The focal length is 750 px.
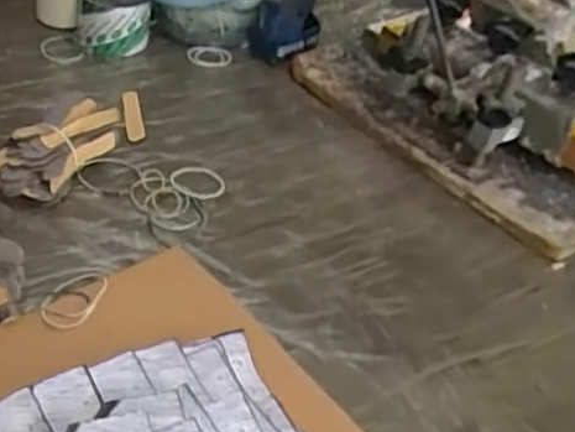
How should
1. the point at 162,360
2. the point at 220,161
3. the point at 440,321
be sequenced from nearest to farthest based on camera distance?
1. the point at 162,360
2. the point at 440,321
3. the point at 220,161

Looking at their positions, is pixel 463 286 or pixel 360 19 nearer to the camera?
pixel 463 286

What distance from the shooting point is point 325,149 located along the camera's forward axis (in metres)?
0.764

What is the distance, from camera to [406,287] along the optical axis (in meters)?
0.627

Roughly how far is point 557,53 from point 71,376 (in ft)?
1.755

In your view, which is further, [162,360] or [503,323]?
[503,323]

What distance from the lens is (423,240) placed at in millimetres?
675

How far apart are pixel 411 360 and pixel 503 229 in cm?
18.9

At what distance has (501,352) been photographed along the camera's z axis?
1.939 ft

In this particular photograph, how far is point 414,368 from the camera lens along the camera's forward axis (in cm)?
56.0

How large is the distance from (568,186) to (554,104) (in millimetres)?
75

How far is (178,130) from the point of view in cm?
73.5

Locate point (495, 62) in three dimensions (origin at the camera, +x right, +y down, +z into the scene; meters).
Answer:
(0.188, -0.144, 0.752)

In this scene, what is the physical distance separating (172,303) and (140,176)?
163 mm

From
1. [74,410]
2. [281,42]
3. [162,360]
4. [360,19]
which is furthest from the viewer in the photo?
[360,19]

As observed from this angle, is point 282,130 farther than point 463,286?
Yes

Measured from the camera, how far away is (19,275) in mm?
494

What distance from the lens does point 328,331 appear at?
570 millimetres

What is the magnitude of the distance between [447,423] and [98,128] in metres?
0.356

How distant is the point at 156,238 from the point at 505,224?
304mm

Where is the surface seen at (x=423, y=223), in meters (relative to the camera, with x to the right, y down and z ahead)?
(0.113, 0.006, 0.692)

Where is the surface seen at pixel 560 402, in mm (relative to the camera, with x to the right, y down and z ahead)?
(178, 125, 563)

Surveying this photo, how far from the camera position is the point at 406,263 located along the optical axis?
2.125ft
